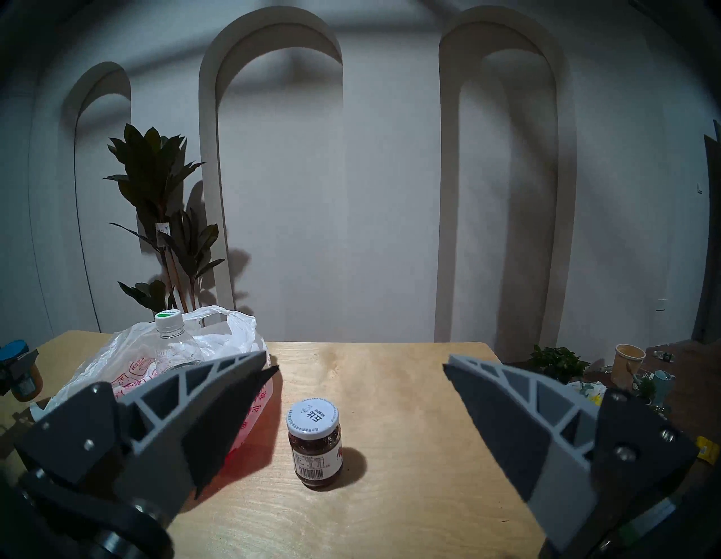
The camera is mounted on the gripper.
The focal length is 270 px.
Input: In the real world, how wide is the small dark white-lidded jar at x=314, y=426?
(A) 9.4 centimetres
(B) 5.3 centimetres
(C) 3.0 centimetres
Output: B
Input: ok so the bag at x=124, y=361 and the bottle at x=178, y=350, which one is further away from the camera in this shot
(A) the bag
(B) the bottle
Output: A
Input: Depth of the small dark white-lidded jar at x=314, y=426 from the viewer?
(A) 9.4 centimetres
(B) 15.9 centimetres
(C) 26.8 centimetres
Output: C
